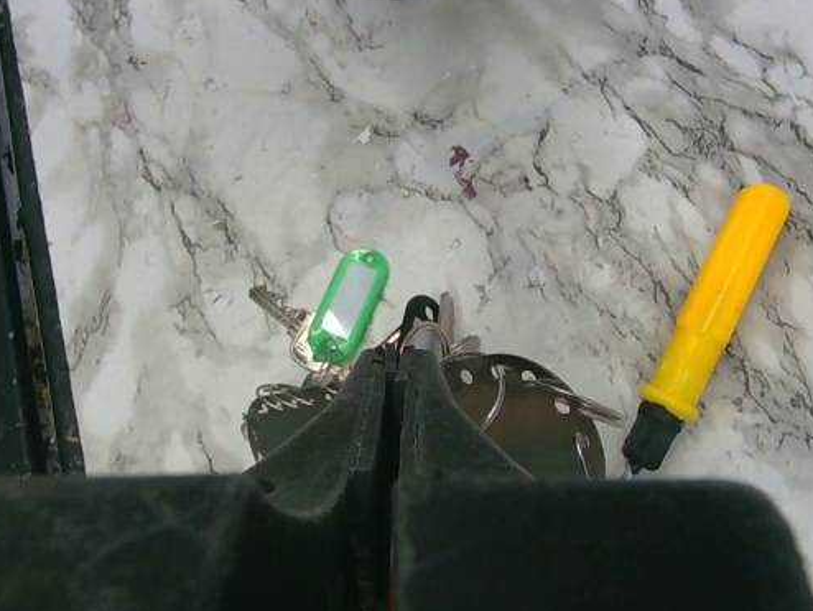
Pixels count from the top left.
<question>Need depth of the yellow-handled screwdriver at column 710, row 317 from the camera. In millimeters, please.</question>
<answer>The depth is 201 mm.</answer>
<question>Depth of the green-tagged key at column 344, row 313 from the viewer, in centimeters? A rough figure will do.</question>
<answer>The green-tagged key at column 344, row 313 sits about 26 cm away.</answer>
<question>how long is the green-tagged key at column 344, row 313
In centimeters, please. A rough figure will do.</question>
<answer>It measures roughly 5 cm.</answer>
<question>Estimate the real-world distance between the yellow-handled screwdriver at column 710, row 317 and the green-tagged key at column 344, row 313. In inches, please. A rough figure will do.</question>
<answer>Estimated: 5 in.</answer>
